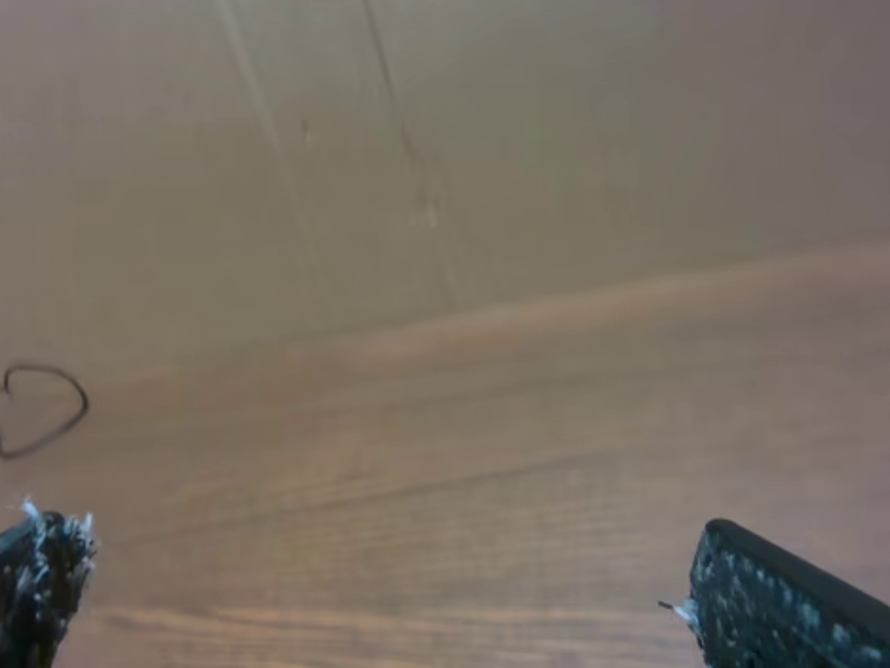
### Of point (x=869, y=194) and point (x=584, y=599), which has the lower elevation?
point (x=584, y=599)

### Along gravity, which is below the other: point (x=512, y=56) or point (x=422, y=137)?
point (x=422, y=137)

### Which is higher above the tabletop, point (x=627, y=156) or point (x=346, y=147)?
point (x=346, y=147)

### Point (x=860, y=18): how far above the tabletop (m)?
0.18m

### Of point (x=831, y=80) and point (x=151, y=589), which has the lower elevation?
point (x=151, y=589)

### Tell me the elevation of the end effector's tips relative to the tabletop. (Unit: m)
0.22m

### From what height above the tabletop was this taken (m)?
0.29m

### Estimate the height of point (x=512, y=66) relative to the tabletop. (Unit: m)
0.22m

